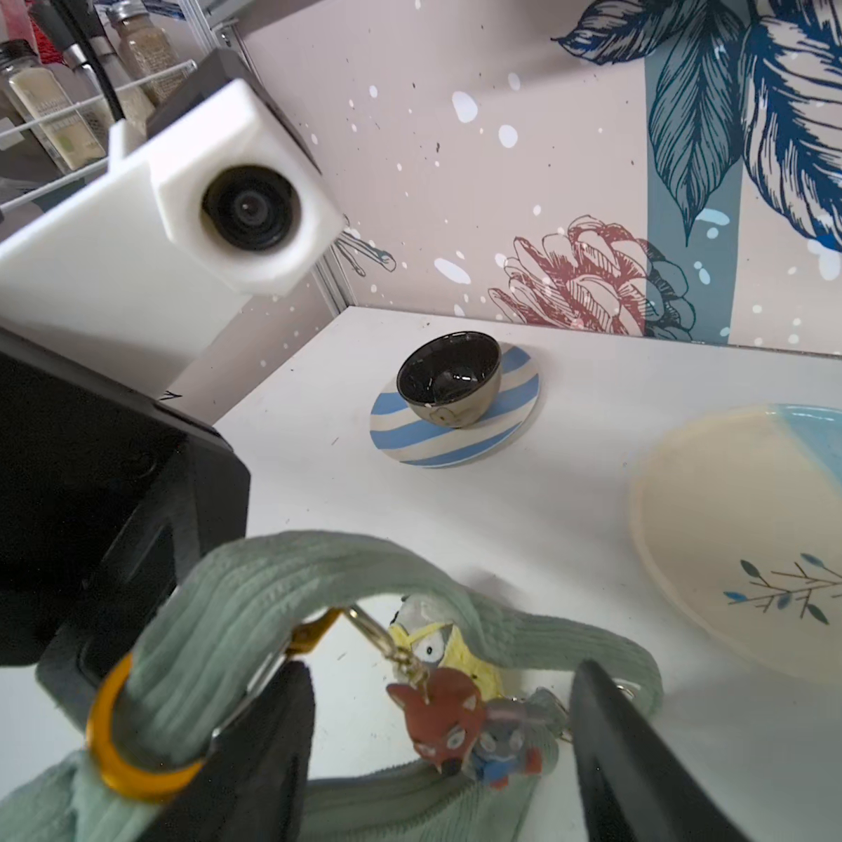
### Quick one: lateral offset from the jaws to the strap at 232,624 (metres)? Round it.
left: 0.04

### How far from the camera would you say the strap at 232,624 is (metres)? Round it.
0.09

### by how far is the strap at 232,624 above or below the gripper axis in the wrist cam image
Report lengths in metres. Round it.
up: 0.02

